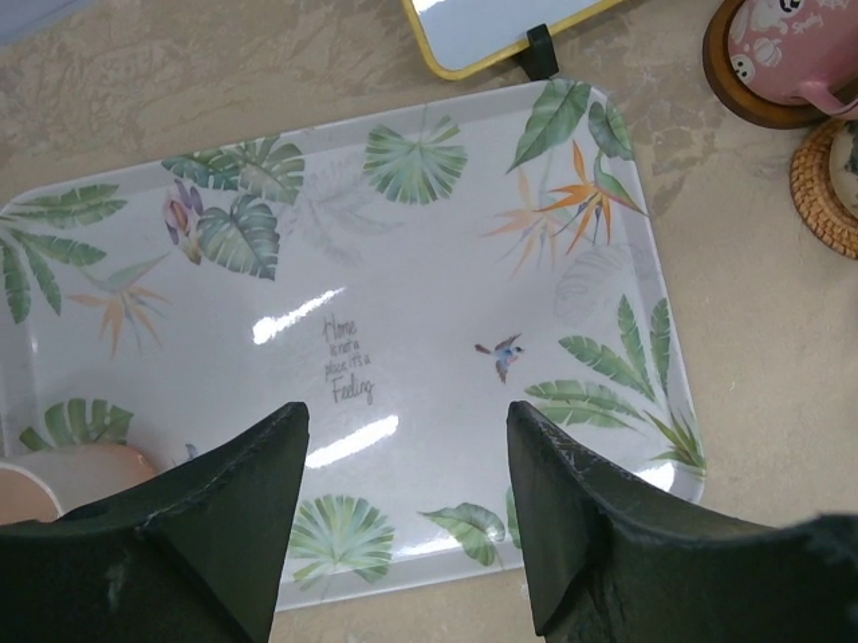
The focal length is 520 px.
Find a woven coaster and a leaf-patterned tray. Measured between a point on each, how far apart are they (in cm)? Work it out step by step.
Woven coaster: at (821, 208), depth ≈ 34.6 cm
Leaf-patterned tray: at (409, 271), depth ≈ 35.4 cm
Gap across the image ≈ 28.0 cm
Depth gap = 35.4 - 34.6 = 0.8 cm
Straight-line distance = sqrt(gap across the image^2 + depth gap^2) = sqrt(28.0^2 + 0.8^2) = 28.0 cm
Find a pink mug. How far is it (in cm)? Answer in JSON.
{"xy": [794, 47], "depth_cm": 30.0}
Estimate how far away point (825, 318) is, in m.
0.346
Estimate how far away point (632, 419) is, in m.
0.341
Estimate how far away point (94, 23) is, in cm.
38.8
